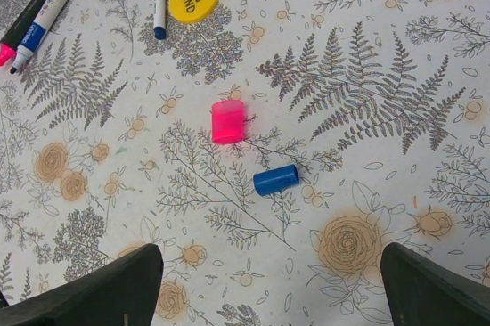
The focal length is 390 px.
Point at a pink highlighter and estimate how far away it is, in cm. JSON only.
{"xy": [228, 110], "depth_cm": 29.9}
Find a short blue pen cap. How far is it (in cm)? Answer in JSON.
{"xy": [273, 180], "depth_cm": 27.5}
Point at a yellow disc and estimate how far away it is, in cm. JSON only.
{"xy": [189, 8], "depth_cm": 35.1}
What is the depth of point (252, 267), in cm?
27.8
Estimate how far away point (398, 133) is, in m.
0.27
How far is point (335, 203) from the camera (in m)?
0.27
